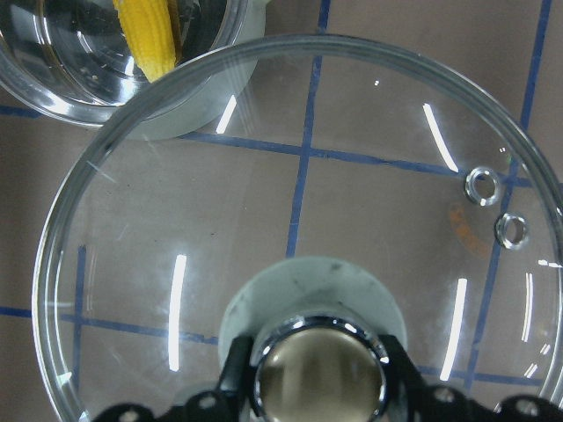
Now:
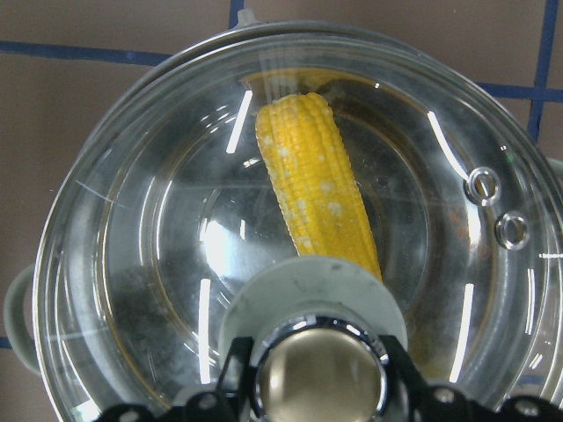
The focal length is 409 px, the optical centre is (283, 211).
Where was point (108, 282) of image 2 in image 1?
out of view
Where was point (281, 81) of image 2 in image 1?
out of view
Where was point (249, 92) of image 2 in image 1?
out of view
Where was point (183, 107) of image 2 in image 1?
out of view
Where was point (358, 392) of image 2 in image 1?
moved
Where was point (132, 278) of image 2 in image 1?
out of view
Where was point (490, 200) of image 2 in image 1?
moved
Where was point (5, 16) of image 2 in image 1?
out of view
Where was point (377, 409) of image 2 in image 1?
moved
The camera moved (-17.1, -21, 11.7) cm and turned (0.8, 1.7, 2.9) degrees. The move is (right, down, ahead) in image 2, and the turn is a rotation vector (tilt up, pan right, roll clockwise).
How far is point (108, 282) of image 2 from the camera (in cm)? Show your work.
Match in image 1: out of view, so can't triangulate
Estimated depth ≈ 20.3 cm
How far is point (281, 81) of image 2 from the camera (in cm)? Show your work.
Match in image 1: out of view, so can't triangulate
Estimated depth ≈ 19.8 cm
